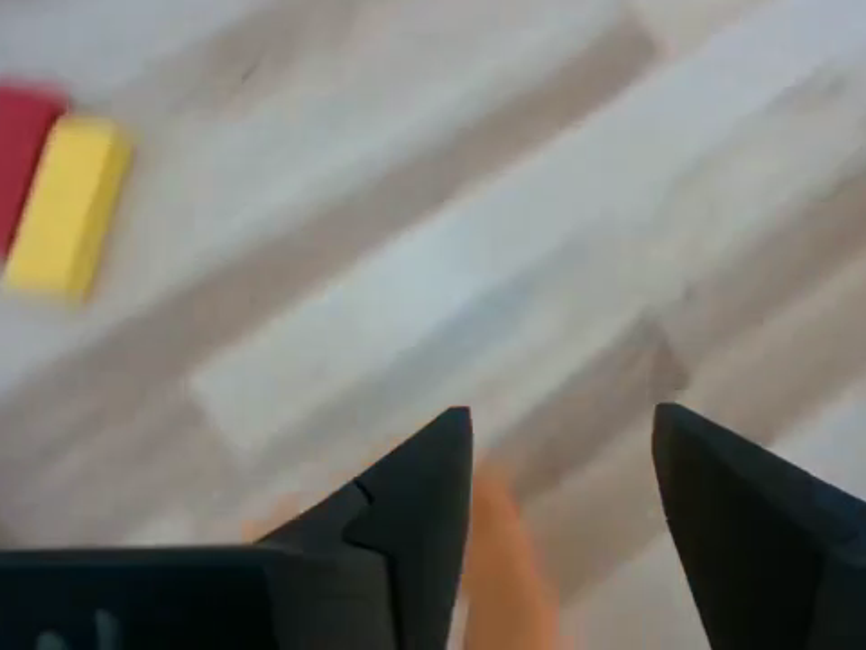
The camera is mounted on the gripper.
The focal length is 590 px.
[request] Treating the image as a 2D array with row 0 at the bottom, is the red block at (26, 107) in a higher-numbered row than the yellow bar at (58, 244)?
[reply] yes
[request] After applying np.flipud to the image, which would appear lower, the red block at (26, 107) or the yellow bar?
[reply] the red block
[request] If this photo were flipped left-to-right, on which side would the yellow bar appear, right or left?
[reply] right
